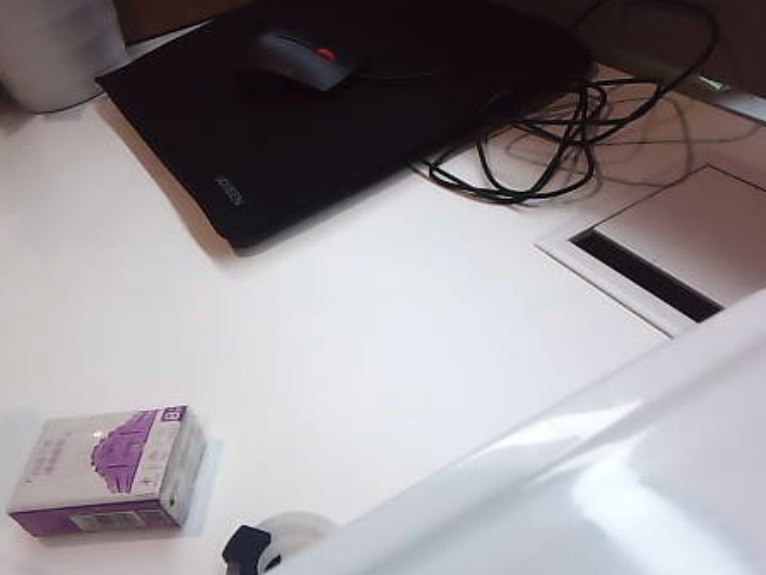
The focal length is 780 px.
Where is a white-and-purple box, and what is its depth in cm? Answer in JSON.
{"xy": [120, 471], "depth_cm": 34.6}
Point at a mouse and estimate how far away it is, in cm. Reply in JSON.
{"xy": [294, 57], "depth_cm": 57.8}
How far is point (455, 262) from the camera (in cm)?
43.9
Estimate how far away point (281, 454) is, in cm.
36.9
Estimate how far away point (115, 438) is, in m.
0.362
